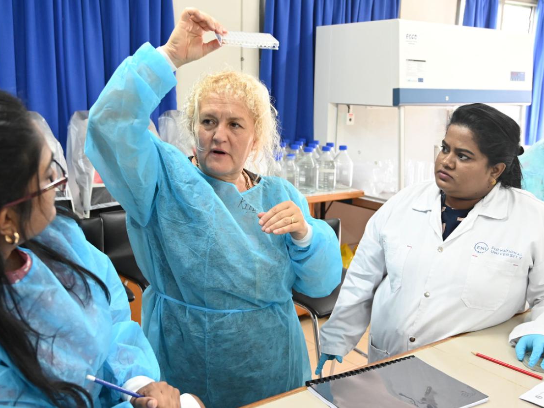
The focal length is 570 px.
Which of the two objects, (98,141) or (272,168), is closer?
(98,141)

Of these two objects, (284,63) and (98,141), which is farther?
(284,63)

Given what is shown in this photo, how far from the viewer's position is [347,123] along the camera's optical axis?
3.95 m

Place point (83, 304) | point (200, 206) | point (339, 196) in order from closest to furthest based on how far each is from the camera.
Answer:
point (83, 304) < point (200, 206) < point (339, 196)

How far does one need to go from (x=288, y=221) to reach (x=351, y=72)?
8.23ft

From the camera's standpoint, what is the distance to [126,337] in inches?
43.1

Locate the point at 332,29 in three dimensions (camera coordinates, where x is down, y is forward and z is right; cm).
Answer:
(-112, 367, 39)

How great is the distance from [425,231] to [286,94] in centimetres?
239

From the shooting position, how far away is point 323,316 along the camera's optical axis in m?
2.28

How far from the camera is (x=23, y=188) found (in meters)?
0.76

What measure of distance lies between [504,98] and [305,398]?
3465mm

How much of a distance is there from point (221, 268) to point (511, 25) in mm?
5050

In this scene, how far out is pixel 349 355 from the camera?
2990 millimetres

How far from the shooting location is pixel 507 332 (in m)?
1.54

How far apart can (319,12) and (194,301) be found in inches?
113

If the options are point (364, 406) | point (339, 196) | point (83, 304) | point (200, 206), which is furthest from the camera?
point (339, 196)

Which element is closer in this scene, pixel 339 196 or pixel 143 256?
pixel 143 256

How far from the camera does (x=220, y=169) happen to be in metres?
1.42

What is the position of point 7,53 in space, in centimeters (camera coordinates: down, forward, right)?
(-70, 262, -123)

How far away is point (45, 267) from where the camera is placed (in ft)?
2.91

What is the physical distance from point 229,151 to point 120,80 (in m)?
0.33

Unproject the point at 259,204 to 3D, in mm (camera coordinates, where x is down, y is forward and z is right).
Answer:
(2, 1481, -32)

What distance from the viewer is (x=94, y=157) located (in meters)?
1.30
